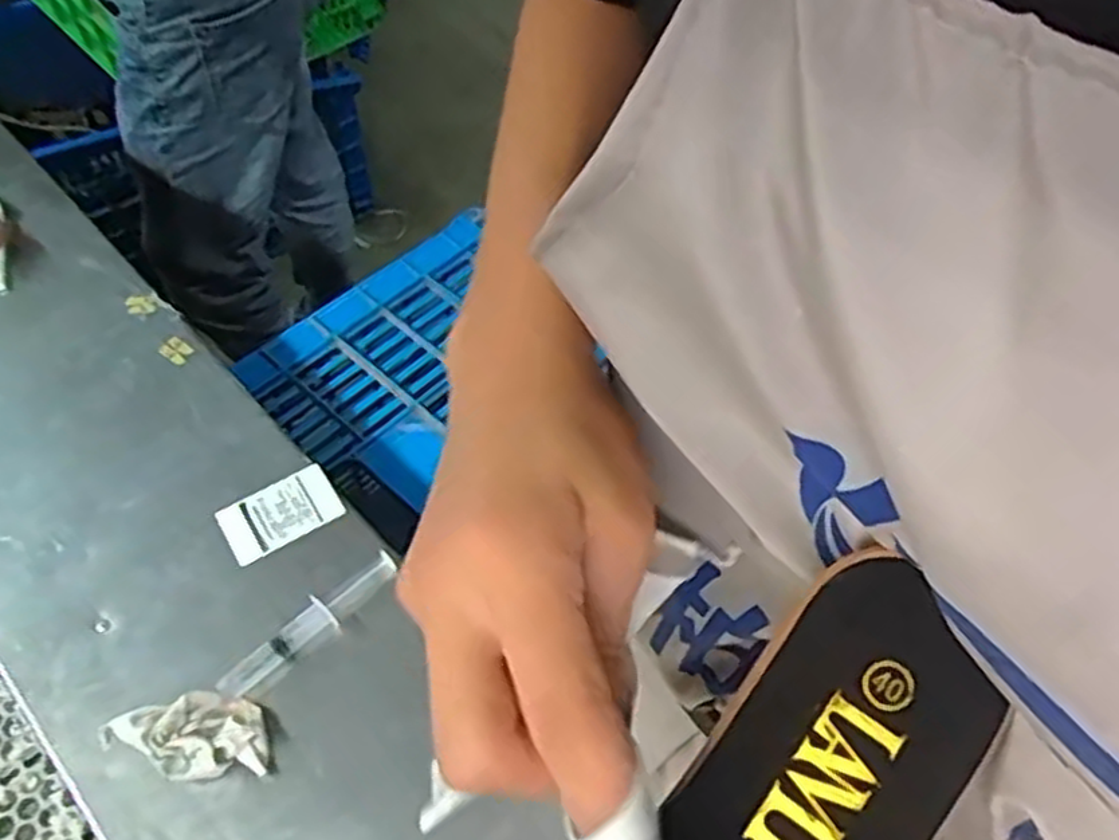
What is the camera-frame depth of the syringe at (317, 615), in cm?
57.6
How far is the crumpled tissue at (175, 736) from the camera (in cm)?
53.5
